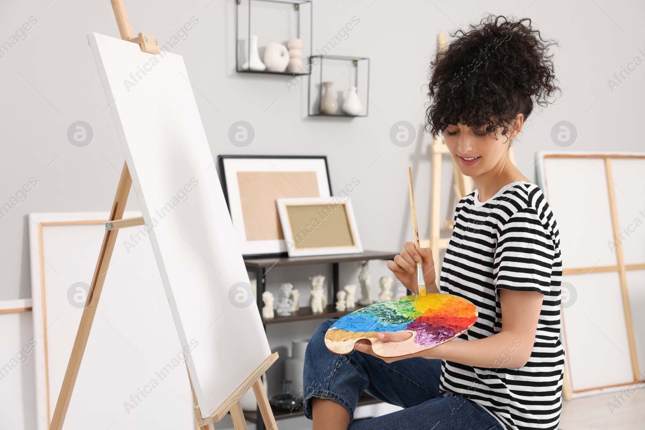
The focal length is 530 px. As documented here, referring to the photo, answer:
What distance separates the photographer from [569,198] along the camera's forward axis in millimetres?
2977

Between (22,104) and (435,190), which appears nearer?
(22,104)

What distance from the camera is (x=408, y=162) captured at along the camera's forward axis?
9.11 feet

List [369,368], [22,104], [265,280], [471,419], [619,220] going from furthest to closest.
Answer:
[619,220] > [265,280] > [22,104] > [369,368] > [471,419]

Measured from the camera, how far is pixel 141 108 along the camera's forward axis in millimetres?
1205

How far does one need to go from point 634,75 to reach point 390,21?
66.1 inches

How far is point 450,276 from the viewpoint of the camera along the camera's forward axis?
1.22 metres

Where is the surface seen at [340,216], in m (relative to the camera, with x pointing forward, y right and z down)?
(2.54, 0.09, 0.01)

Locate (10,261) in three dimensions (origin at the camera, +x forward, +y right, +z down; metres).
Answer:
(2.06, -1.20, 0.18)

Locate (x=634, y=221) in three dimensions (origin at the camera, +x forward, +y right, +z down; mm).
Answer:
(3131, 1831, 40)

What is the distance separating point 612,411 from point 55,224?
268 centimetres

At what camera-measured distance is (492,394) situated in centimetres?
108

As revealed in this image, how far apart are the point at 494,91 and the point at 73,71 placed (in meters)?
1.75

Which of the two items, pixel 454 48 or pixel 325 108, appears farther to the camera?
pixel 325 108

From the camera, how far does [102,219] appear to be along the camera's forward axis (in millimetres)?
2172

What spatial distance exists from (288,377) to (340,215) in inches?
30.7

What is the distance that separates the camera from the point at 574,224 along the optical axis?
9.73 ft

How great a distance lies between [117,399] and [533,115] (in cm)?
256

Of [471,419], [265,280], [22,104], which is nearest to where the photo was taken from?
[471,419]

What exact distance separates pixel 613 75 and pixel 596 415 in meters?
1.97

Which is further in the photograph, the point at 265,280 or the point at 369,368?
the point at 265,280

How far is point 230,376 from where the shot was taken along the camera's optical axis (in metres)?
1.27

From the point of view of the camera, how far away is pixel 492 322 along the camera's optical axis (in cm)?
111
